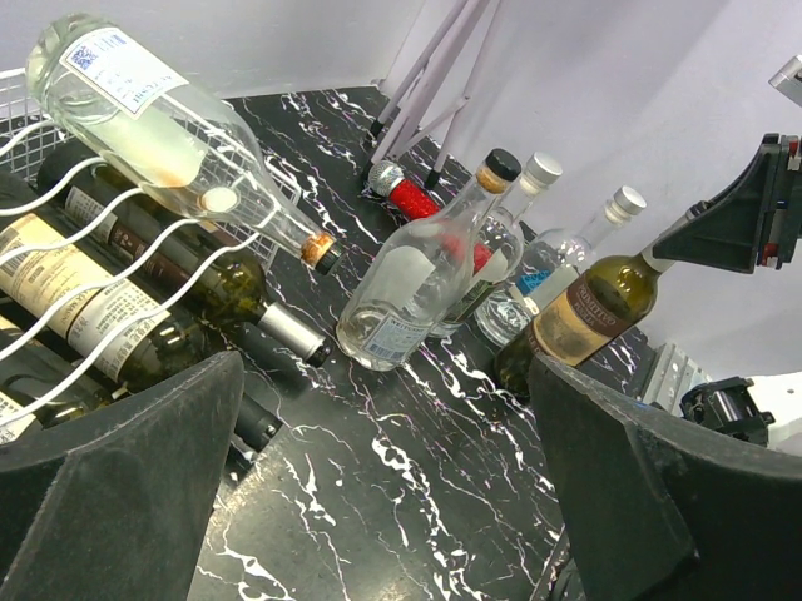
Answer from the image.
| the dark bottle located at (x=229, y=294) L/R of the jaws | Left |
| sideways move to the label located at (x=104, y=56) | Left 194 mm |
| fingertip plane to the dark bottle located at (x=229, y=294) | 189 mm |
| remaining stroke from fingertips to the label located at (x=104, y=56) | 257 mm |
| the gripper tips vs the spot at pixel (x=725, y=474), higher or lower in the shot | Higher |
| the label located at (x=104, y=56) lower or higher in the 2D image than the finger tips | Higher |
